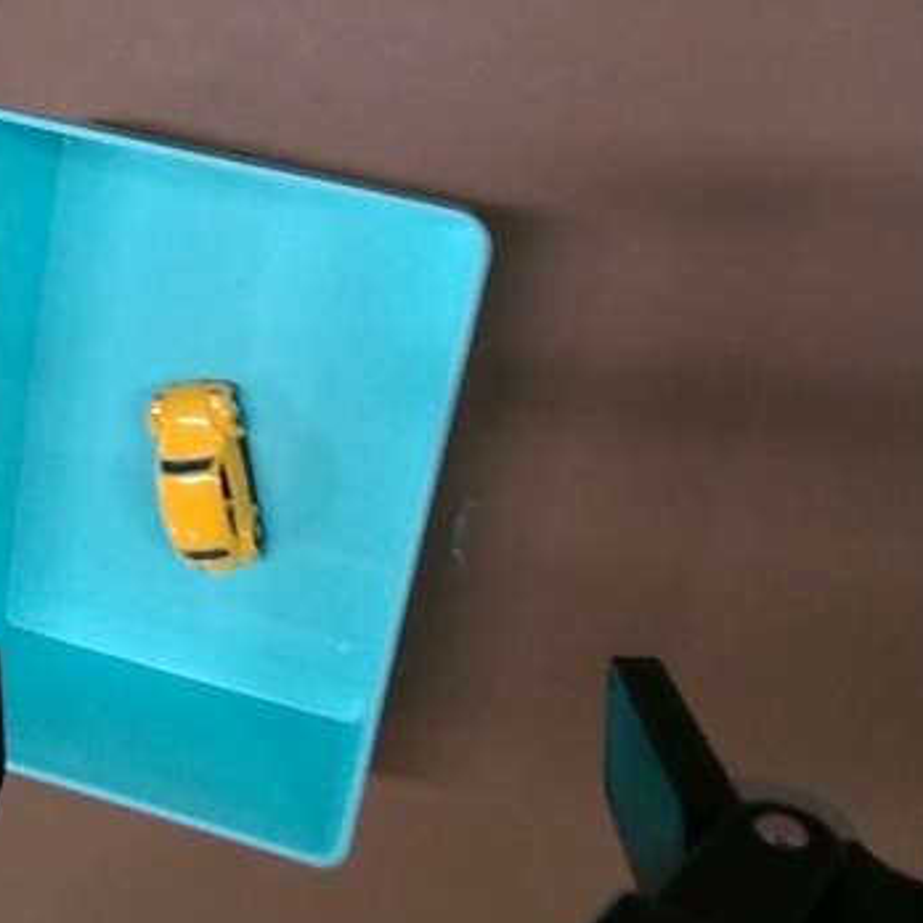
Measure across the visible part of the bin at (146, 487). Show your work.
Actual size ≈ 32.2 cm
Edges: (77, 789), (222, 158)
Apparent size = √((222 - 77)² + (789 - 158)²) = 647 px
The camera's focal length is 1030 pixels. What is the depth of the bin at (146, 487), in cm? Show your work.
Distance from the camera = focal length × actual size / apparent size = 1030 × 32.2 / 647 = 51.3 cm
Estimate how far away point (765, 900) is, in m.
0.094
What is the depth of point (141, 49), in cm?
52.0
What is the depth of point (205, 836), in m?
0.617
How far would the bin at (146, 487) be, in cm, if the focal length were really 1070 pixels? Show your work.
Distance from the camera = focal length × actual size / apparent size = 1070 × 32.2 / 647 = 53.3 cm
